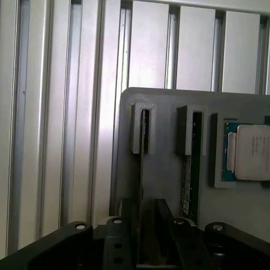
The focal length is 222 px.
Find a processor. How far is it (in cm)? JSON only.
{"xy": [257, 152], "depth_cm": 16.8}
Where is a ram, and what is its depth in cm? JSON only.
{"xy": [142, 164], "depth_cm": 15.6}
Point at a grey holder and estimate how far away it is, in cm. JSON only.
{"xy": [164, 107], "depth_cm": 17.5}
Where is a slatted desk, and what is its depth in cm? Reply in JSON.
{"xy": [32, 140], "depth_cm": 17.6}
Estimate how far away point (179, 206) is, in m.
0.176
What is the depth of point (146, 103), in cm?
15.1
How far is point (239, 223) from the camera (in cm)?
18.1
